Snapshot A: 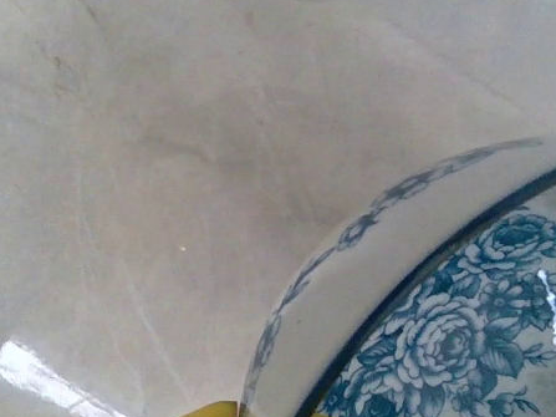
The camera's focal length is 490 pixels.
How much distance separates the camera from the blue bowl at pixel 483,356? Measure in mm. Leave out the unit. 126
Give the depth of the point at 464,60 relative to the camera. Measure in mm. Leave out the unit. 159
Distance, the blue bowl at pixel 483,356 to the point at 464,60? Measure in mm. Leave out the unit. 91
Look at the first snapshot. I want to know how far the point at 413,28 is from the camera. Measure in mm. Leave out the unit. 151
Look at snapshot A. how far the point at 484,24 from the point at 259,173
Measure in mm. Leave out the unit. 84
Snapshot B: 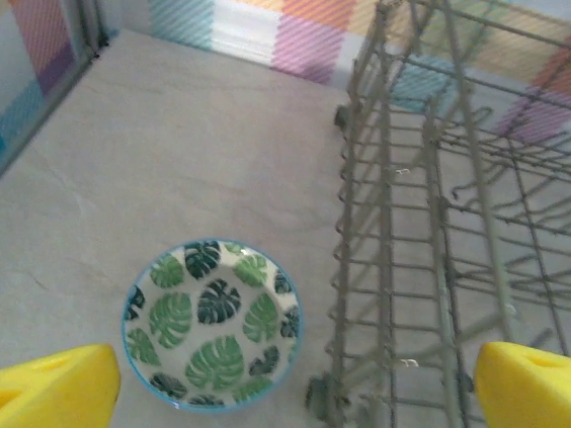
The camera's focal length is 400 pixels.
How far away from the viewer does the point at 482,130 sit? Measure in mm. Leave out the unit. 584
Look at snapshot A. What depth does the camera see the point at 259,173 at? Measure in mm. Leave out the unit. 147
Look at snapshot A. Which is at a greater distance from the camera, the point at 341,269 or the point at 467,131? point at 467,131
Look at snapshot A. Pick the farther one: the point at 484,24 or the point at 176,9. point at 484,24
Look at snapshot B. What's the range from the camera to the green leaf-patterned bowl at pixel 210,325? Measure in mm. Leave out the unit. 317
